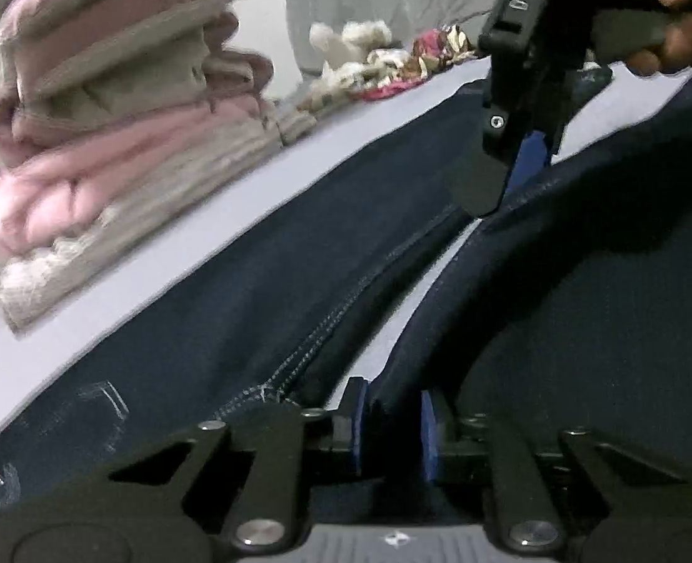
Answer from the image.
**Question:** Please identify which of the point at 94,153 and the point at 662,471 is nearest the camera. Tell me briefly.
**Answer:** The point at 662,471, it seems.

**Question:** Need the closer of the point at 623,375 and the point at 429,356 to the camera. Tell me briefly.
**Answer:** The point at 623,375.

**Question:** between the point at 262,515 and the point at 579,332 which is further from camera
Answer in a sentence.
**Answer:** The point at 579,332 sits farther back.

**Question:** Is the camera more than 50 centimeters away from the point at 159,214? Reply YES or NO.
**Answer:** YES.

**Question:** From the point at 579,332, how far is the point at 623,375? Roughly is fine. Tell me briefly.
**Answer:** Close to 3 centimeters.

